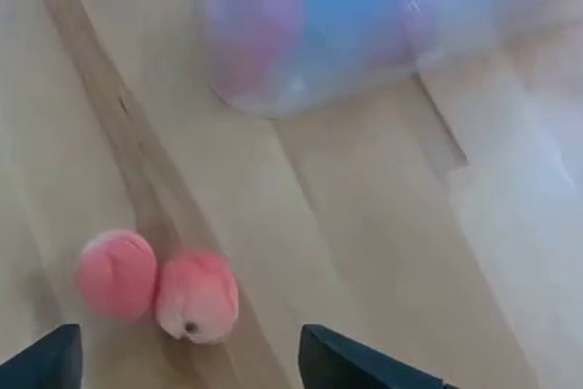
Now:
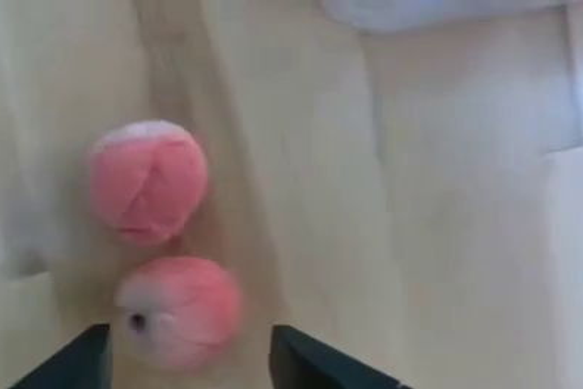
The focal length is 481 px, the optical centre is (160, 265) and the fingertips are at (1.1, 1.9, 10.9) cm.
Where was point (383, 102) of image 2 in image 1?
[300, 163]
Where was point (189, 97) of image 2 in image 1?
[154, 189]
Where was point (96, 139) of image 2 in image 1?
[83, 246]
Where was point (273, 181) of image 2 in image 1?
[228, 232]
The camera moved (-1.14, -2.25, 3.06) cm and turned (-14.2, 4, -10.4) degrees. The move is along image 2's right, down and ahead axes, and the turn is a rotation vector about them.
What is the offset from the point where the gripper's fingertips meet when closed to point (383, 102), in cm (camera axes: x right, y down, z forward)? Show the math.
Match in image 1: (300, 163)
Lens distortion: small
Without the rotation = (300, 163) rotated by (14.2, -4, 10.4) degrees = (302, 60)
Shift in x = 302 − 383 = -81 px
Pixels from centre = 302 − 160 = 142 px
Depth = (focal length × move right − pixels from centre × move ahead) / shift = (481 × (-1.14) − 142 × 3.06) / (-81) = (-548.34 − 434.52) / (-81) = -982.86 / (-81) = 12.1 cm
Right of the camera = (x − centre x) × depth / focal length = (383 − 160) × 12.1 / 481 = 5.6 cm
Down from the camera = (y − centre y) × depth / focal length = (102 − 265) × 12.1 / 481 = -4.1 cm
Offset = (right, down, depth) − fingertips = (5.6, -4.1, 12.1) − (1.1, 1.9, 10.9) = (4.5, -6.0, 1.2) cm
Between the fingers? no
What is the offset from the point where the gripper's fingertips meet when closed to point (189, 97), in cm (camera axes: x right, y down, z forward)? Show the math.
Match in image 1: (154, 189)
Lens distortion: small
Without the rotation = (154, 189) rotated by (14.2, -4, 10.4) degrees = (145, 56)
Shift in x = 145 − 189 = -44 px
Pixels from centre = 145 − 160 = -15 px
Depth = (focal length × move right − pixels from centre × move ahead) / shift = (481 × (-1.14) − (-15) × 3.06) / (-44) = (-548.34 − (-45.9)) / (-44) = -502.44 / (-44) = 11.4 cm
Right of the camera = (x − centre x) × depth / focal length = (189 − 160) × 11.4 / 481 = 0.7 cm
Down from the camera = (y − centre y) × depth / focal length = (97 − 265) × 11.4 / 481 = -4.0 cm
Offset = (right, down, depth) − fingertips = (0.7, -4.0, 11.4) − (1.1, 1.9, 10.9) = (-0.4, -5.9, 0.5) cm
Between the fingers? no
